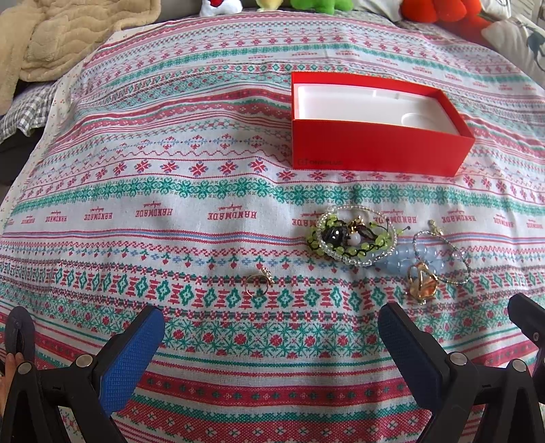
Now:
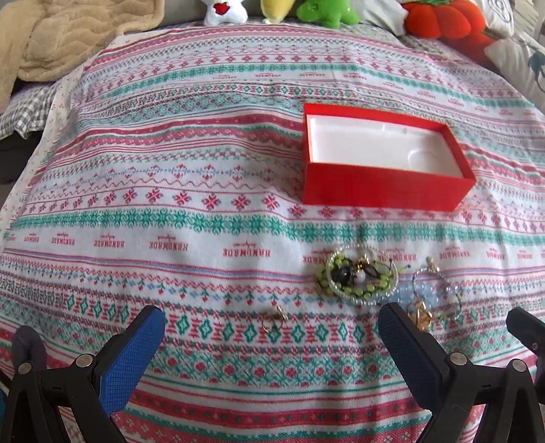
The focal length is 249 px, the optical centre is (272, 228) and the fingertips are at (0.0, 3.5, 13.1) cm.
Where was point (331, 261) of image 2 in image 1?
[321, 222]
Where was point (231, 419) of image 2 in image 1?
[209, 394]
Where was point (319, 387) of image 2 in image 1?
[310, 359]
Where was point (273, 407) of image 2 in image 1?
[256, 381]
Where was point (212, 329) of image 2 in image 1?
[194, 295]
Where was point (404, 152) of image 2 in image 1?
[397, 115]
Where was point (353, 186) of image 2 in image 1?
[344, 145]
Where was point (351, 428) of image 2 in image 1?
[348, 410]
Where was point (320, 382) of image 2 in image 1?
[310, 354]
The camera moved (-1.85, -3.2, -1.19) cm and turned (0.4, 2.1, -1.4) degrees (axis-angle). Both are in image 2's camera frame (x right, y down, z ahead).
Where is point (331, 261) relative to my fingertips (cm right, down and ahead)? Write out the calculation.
Same point in image 1: (321, 222)
Lens distortion: small
With the camera's turn undone = (321, 222) rotated by (-0.4, -2.1, 1.4) degrees = (312, 225)
Shift in y = 225 - 261 = -36 px
Pixels from centre = 225 - 228 = -3 px
Depth = (focal length * move down - pixels from centre * move ahead) / shift = (249 * (-3.2) - (-3) * (-1.19)) / (-36) = (-796.8 - 3.57) / (-36) = -800.37 / (-36) = 22.2 cm
Right of the camera = (x - centre x) * depth / focal length = (331 - 272) * 22.2 / 249 = 5.3 cm
Down from the camera = (y - centre y) * depth / focal length = (261 - 228) * 22.2 / 249 = 2.9 cm
Offset = (right, down, depth) - fingertips = (5.3, 2.9, 22.2) - (0.0, 3.5, 13.1) = (5.3, -0.6, 9.1) cm
Would closing now pinch that exact spot? no
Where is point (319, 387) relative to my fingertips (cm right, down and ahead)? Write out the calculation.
Same point in image 1: (310, 359)
Lens distortion: too large to triangulate
Depth by eye ~ 15.8 cm
Right of the camera ~ 3.5 cm
Down from the camera ~ 12.0 cm
Offset = (right, down, depth) - fingertips = (3.5, 12.0, 15.8) - (0.0, 3.5, 13.1) = (3.5, 8.5, 2.7) cm
Would closing now pinch that exact spot? no
